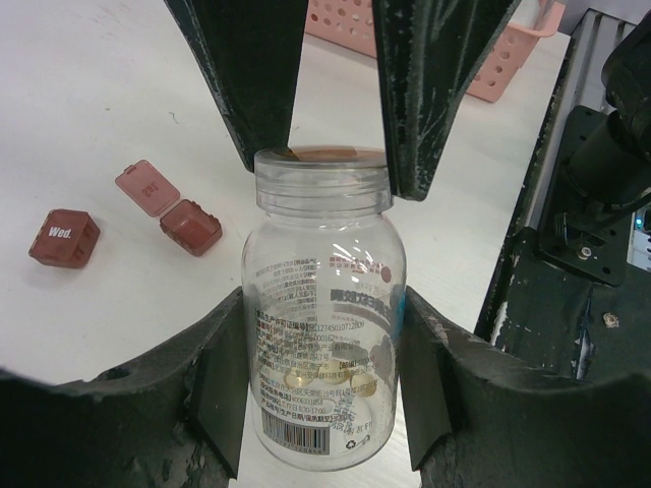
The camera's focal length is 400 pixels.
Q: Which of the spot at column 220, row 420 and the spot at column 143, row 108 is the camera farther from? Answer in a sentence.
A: Looking at the spot at column 220, row 420 and the spot at column 143, row 108, the one further back is the spot at column 143, row 108.
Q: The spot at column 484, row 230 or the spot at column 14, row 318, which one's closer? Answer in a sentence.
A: Out of the spot at column 14, row 318 and the spot at column 484, row 230, closest to the camera is the spot at column 14, row 318.
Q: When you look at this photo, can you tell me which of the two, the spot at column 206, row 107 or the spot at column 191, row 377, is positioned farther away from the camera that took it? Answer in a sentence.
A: Given the spot at column 206, row 107 and the spot at column 191, row 377, the farther one from the lens is the spot at column 206, row 107.
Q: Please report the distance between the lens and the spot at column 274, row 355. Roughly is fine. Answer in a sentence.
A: The camera is separated from the spot at column 274, row 355 by 11 cm.
